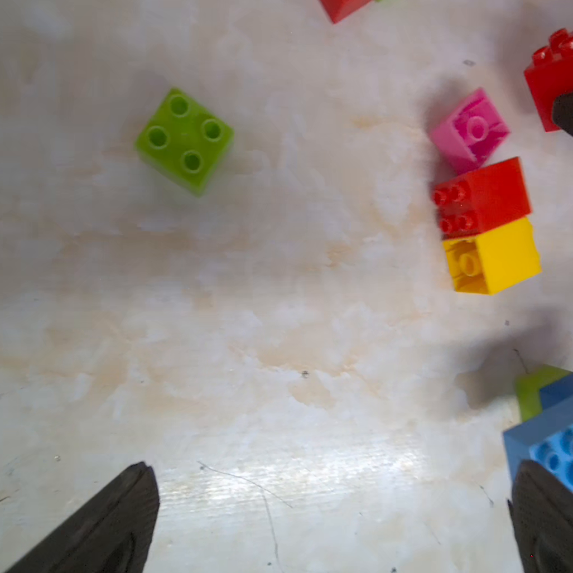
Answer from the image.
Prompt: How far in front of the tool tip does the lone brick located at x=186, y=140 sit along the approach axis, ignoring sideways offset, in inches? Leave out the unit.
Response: 4.4

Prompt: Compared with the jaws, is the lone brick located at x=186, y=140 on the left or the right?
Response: left

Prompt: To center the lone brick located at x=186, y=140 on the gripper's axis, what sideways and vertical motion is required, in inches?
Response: left: 2.5 / up: 2.5

